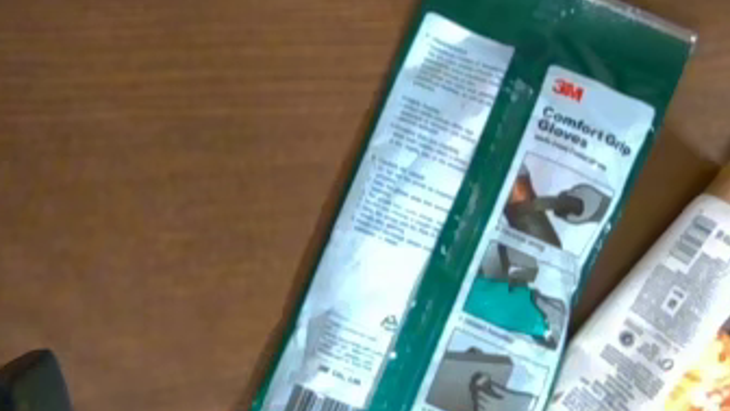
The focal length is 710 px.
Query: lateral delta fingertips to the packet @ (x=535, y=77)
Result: 58 millimetres right to line up with the packet @ (x=535, y=77).
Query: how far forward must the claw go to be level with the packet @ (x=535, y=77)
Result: The packet @ (x=535, y=77): 269 millimetres.
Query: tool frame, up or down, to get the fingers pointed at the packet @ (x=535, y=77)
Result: In the gripper's own frame, the vertical direction toward the packet @ (x=535, y=77) is down.
